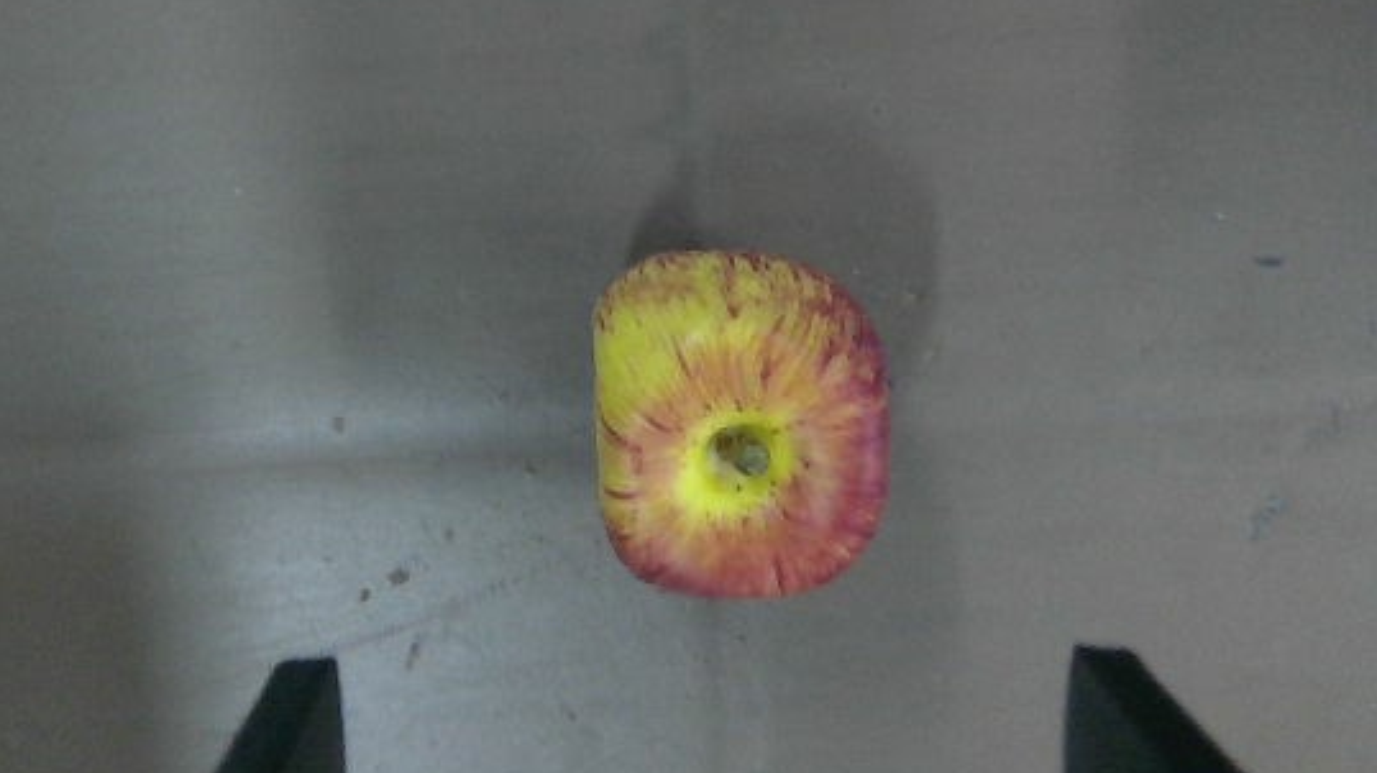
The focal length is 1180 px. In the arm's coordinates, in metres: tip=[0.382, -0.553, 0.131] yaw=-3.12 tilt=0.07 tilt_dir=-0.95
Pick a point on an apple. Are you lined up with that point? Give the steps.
Apple: pixel (743, 369)
Going straight down, the gripper lands at: (688, 551)
Error right in the image ≈ 0.011 m
Error up in the image ≈ 0.035 m
Image right, in the arm's axes = (cos(yaw), sin(yaw)) = (cos(-3.12), sin(-3.12)) = (-1.000, -0.022)
Image up, in the arm's axes = (-sin(yaw), cos(yaw)) = (0.022, -1.000)
Move = error right × image right + error up × image up = 0.011 × (-1.000, -0.022) + 0.035 × (0.022, -1.000) = (-0.010, -0.035) m
Target = tip + move = (0.382, -0.553) + (-0.010, -0.035) = (0.372, -0.588) m
Length of the move = √((-0.010)² + (-0.035)²) = 0.036 m
Lined up (within 0.02 m)? 0.036 ≥ 0.02, so no
